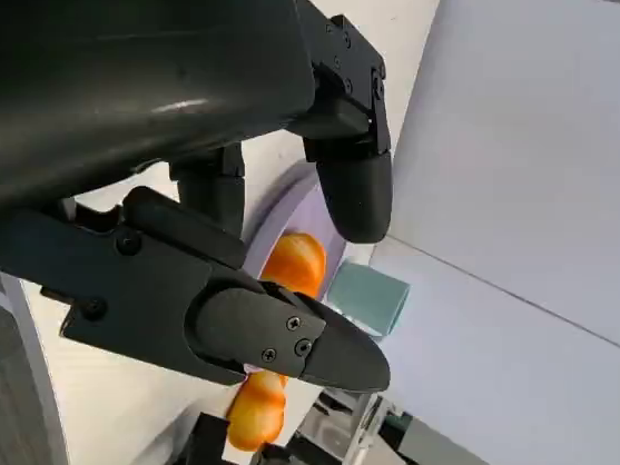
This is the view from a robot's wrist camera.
line length the loose bread at (255, 408) to the mug at (365, 298): 22.7 centimeters
line length the surface at (564, 368) to the surface at (13, 279): 75.1 centimeters
line length the surface at (387, 63) to the surface at (150, 459): 45.0 centimeters
line length the surface at (433, 413) to the surface at (602, 10): 75.3 centimeters
the mug at (365, 298) distance to camera: 61.5 centimeters
